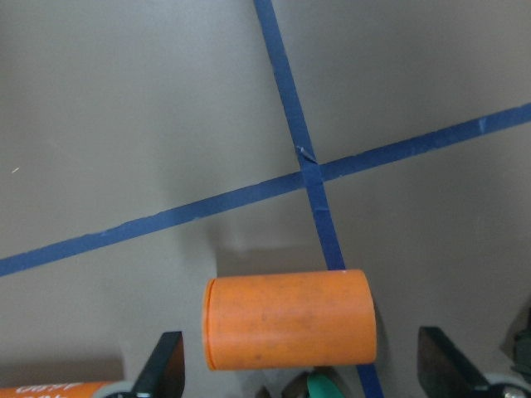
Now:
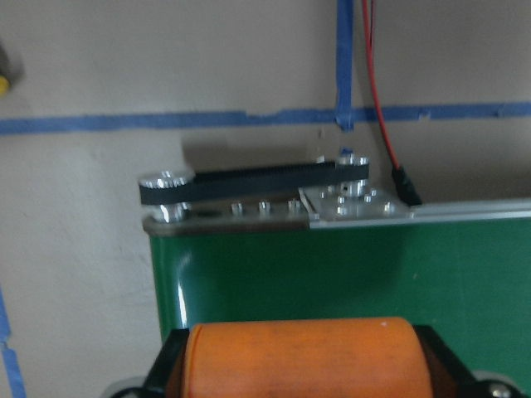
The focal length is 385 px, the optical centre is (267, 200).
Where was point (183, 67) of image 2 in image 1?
out of view
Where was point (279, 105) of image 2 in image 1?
out of view
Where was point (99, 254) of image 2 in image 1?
out of view
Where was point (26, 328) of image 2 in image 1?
out of view
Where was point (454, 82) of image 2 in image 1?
out of view
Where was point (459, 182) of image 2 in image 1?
out of view
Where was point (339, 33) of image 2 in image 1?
out of view
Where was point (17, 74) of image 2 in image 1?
out of view
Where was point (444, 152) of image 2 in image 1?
out of view
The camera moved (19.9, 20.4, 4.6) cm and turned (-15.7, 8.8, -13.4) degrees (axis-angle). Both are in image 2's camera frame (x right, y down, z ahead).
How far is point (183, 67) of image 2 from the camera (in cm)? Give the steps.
Same point in image 1: out of view, so can't triangulate
Estimated depth ≈ 23.3 cm
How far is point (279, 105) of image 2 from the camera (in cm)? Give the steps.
Same point in image 1: out of view, so can't triangulate
Estimated depth ≈ 24.2 cm
